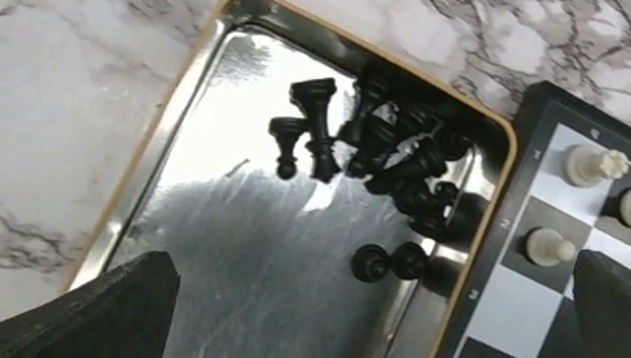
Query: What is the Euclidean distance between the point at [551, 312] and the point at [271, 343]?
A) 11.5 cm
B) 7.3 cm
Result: A
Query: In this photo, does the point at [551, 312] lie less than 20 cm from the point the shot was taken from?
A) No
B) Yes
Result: A
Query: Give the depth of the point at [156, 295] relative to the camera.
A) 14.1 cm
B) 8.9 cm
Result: A
